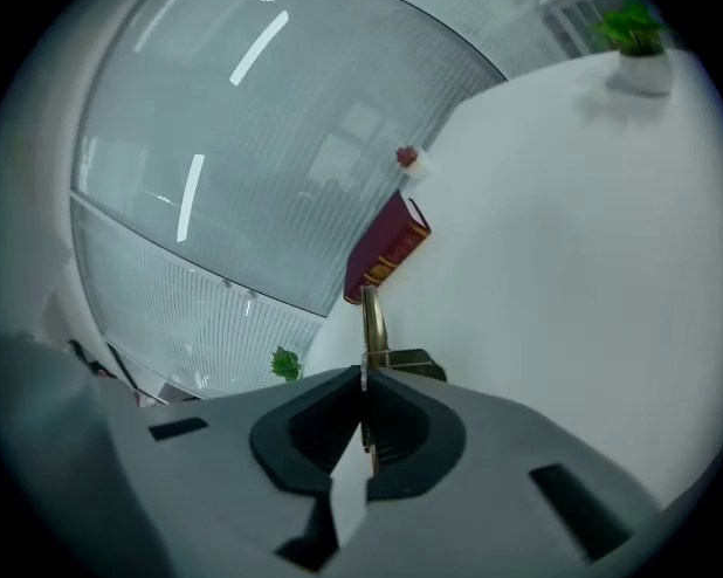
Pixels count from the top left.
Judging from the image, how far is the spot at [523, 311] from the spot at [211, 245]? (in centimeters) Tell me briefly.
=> 72.7 centimeters
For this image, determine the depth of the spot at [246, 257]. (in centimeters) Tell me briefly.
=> The camera is 49.8 centimeters from the spot at [246, 257].
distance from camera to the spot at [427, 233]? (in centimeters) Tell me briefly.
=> Roughly 26.4 centimeters.
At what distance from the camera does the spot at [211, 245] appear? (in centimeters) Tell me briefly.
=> Its depth is about 46.0 centimeters.
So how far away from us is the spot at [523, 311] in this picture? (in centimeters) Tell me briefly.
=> Maybe 11.7 centimeters.
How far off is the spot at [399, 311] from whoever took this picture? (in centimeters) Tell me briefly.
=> I'd estimate 27.0 centimeters.
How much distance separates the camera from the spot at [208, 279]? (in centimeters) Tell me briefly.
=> Looks like 51.0 centimeters.
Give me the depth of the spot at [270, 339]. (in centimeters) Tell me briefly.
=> Maybe 68.5 centimeters.
